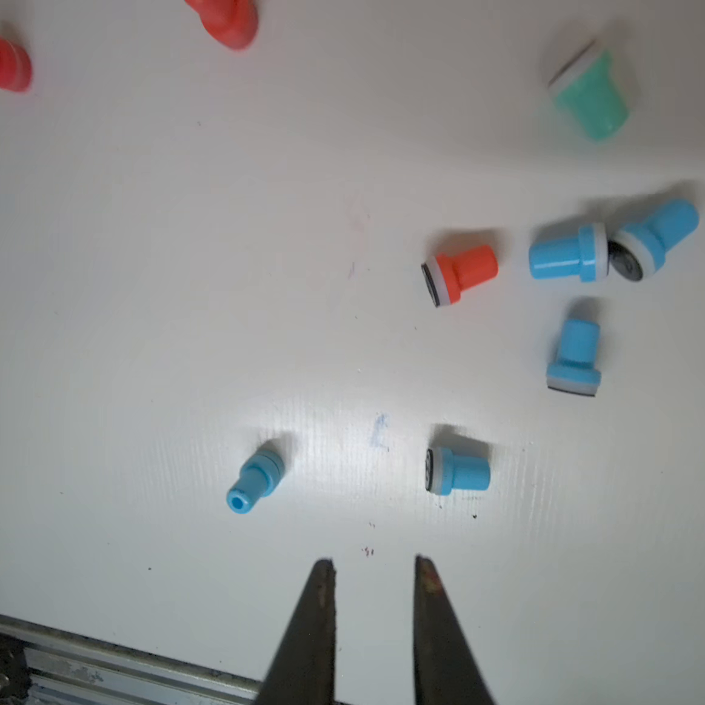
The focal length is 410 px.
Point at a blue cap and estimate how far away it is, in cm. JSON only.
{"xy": [572, 374], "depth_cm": 20.8}
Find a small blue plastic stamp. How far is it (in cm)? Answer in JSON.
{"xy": [261, 473], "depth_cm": 26.8}
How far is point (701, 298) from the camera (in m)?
0.212
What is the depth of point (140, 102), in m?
0.244
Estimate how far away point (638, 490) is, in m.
0.240
